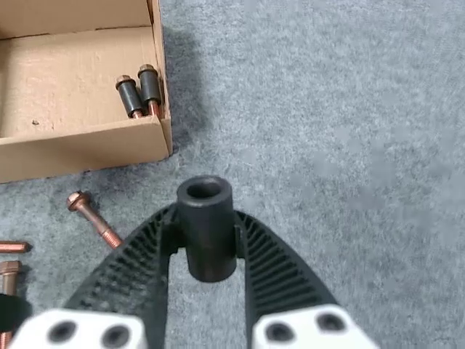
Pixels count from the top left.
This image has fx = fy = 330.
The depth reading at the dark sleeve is 123mm.
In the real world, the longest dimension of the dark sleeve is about 43mm.
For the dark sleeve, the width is 19mm.
